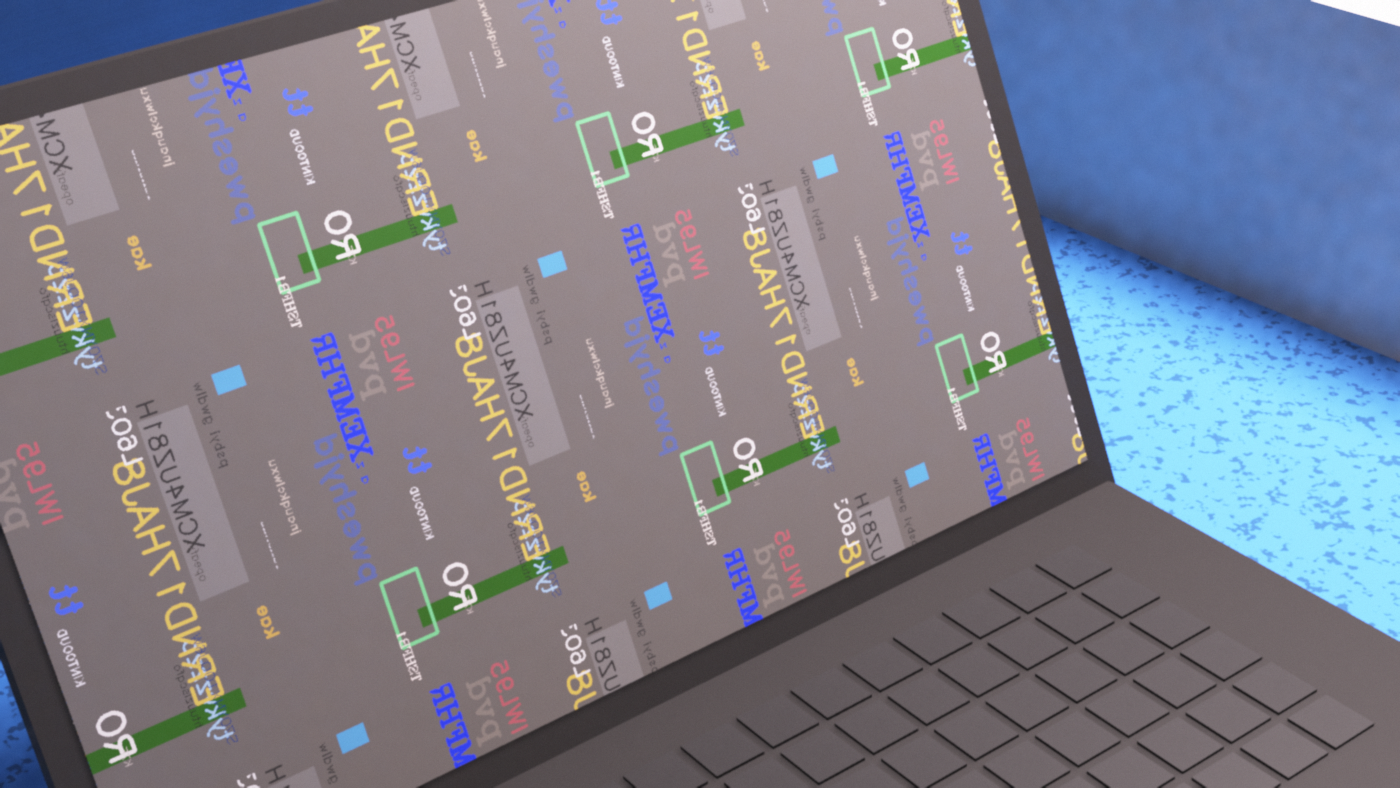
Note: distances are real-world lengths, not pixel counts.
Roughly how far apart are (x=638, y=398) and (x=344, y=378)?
0.087m

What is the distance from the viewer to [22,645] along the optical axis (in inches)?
19.73

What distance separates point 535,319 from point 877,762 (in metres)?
0.149

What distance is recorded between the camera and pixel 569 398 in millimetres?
579

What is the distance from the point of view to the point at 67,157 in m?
0.510

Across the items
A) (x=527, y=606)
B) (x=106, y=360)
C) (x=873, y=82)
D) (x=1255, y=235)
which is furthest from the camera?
(x=1255, y=235)

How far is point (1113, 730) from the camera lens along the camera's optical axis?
0.576 meters

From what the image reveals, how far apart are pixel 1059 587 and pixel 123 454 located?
274mm

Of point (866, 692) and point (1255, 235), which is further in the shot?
point (1255, 235)

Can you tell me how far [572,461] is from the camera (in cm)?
57.9

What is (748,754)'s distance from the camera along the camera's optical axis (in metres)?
0.571

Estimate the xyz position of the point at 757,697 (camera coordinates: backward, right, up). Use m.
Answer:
(-0.593, 0.016, -0.084)

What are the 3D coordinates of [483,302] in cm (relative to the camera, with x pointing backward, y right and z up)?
(-56.7, -5.7, 2.4)

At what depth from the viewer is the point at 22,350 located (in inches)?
19.79

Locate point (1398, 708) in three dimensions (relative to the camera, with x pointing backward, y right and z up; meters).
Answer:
(-0.580, 0.189, -0.085)

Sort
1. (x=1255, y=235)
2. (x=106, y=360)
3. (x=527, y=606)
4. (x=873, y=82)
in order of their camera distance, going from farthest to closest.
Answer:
(x=1255, y=235)
(x=873, y=82)
(x=527, y=606)
(x=106, y=360)

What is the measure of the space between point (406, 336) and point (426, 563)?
0.059 m

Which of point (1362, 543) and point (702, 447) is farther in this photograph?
point (1362, 543)

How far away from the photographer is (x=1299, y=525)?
2.225 ft

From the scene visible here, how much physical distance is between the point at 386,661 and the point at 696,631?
3.69 inches

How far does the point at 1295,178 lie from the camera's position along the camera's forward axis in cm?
77.2

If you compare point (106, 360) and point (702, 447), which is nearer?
point (106, 360)

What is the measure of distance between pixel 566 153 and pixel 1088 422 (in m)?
0.201
